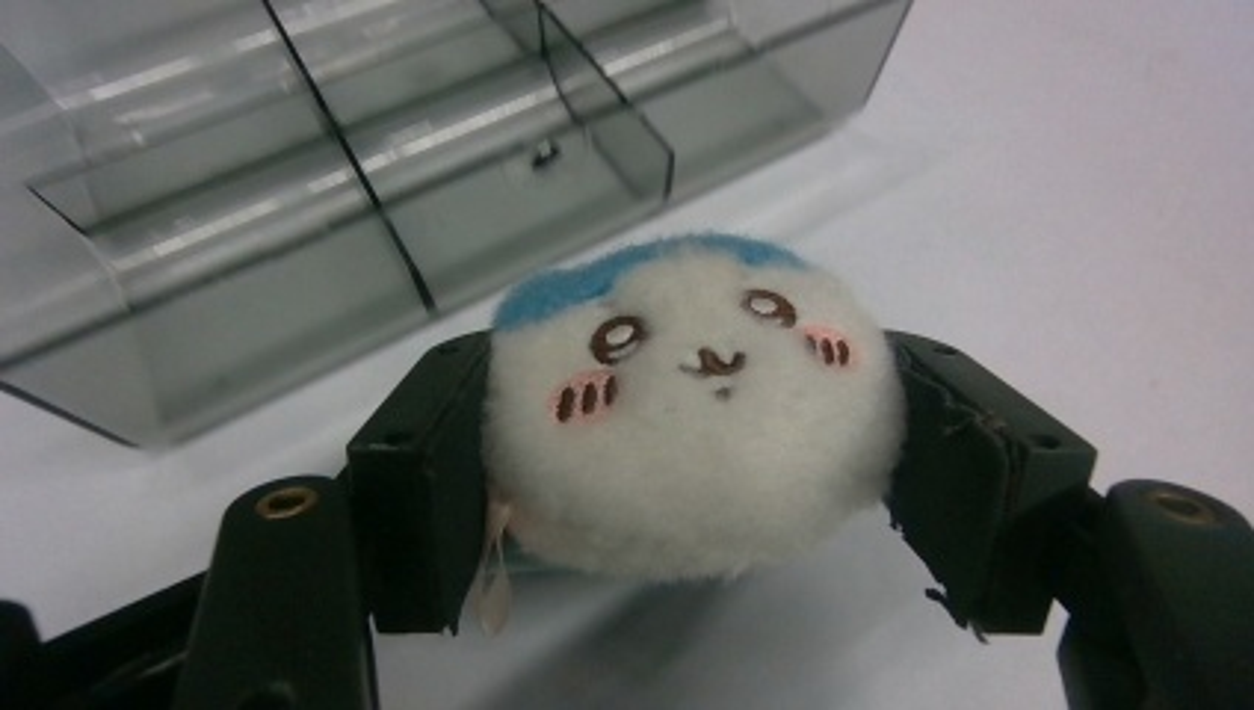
Grasp planning: width of the round white plush toy?
51 mm
How far does the camera sit from the round white plush toy?
70 mm
